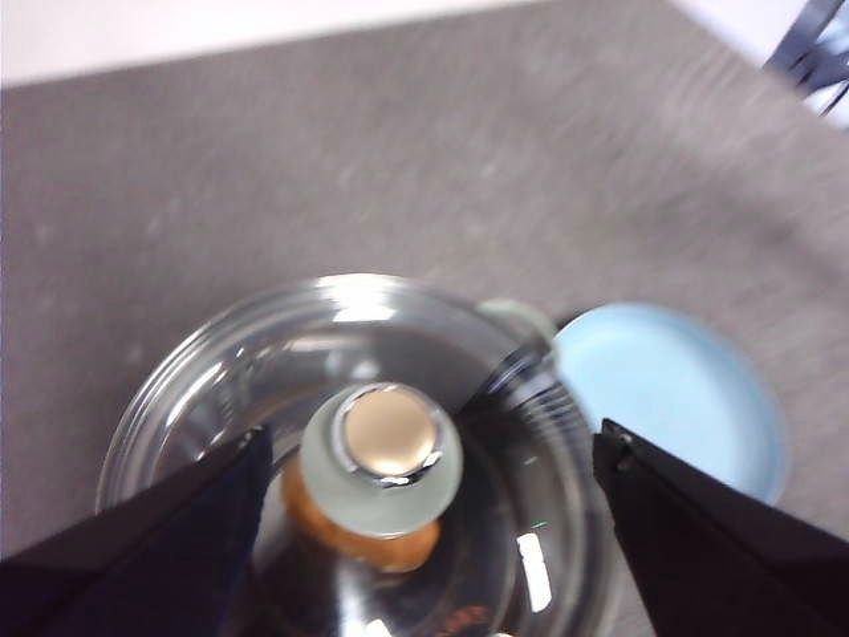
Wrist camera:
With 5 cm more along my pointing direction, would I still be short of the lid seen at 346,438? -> yes
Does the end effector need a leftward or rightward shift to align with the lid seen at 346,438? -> It's left for the lid seen at 346,438.
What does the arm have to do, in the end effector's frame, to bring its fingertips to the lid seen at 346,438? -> It's 3.6 cm left, 6.0 cm down and 9.8 cm forward.
